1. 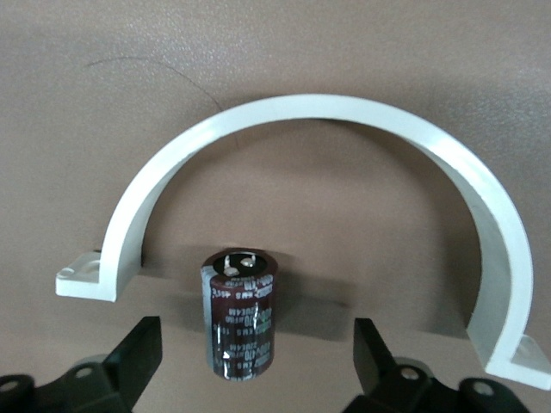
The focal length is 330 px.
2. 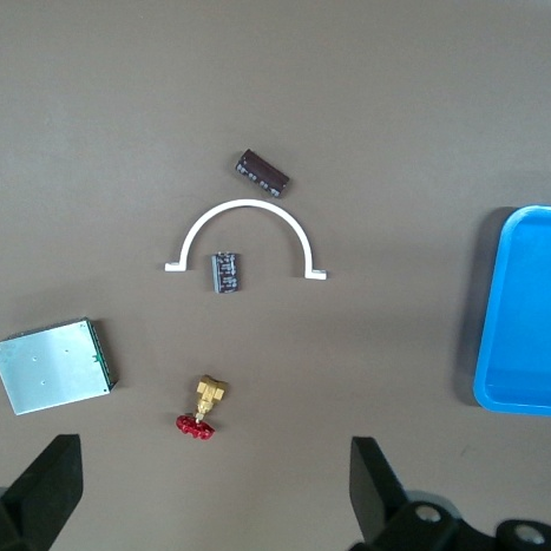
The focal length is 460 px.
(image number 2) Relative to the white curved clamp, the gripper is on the right.
